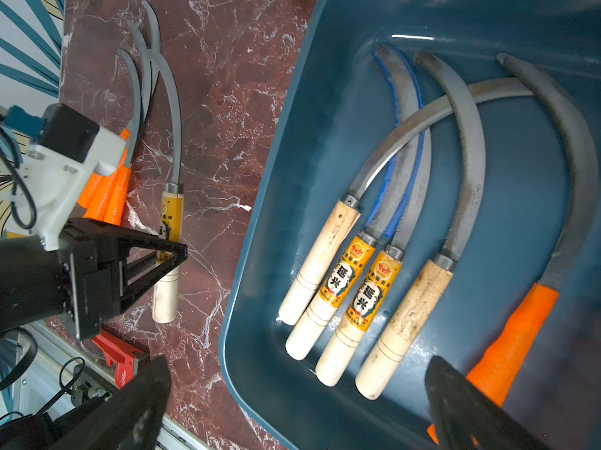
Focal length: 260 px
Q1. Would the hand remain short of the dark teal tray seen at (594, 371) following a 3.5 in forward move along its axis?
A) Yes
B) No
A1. B)

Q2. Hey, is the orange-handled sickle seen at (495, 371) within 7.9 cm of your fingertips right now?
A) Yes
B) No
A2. B)

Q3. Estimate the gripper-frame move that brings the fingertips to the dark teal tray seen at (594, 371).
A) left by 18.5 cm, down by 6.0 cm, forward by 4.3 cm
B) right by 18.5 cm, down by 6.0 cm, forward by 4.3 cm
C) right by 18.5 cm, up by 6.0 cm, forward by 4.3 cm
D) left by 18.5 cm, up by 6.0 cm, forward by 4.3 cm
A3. B)

